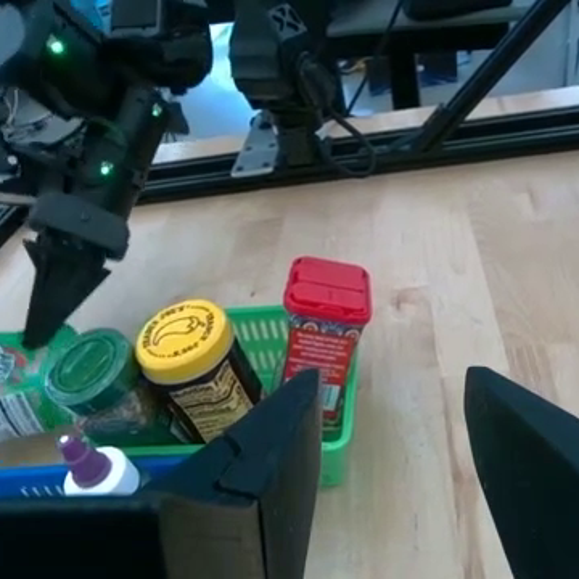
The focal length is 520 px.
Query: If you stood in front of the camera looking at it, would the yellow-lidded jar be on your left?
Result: no
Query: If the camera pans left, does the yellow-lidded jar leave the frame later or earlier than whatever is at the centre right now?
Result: later
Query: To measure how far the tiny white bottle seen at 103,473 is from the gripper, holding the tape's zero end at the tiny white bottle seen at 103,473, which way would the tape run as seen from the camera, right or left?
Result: right
